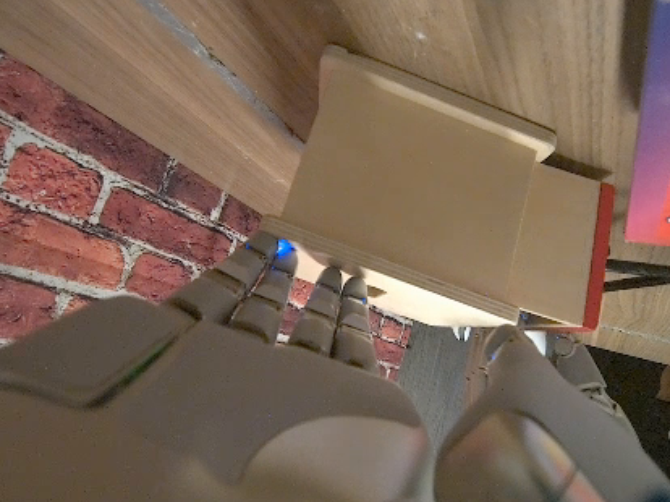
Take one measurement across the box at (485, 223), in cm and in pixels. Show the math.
True size ≈ 19.2 cm
Endpoints: (302, 155), (602, 268)
Size in pixels = sqrt((602 - 302)^2 + (268 - 155)^2) = 321 px
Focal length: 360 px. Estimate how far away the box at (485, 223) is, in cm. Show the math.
Distance = focal length * true size / size in pixels = 360 * 19.2 / 321 = 21.5 cm
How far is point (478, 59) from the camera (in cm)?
18.3
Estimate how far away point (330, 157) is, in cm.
19.9
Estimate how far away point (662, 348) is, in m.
0.625
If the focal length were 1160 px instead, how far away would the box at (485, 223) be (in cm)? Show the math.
Distance = focal length * true size / size in pixels = 1160 * 19.2 / 321 = 69.4 cm
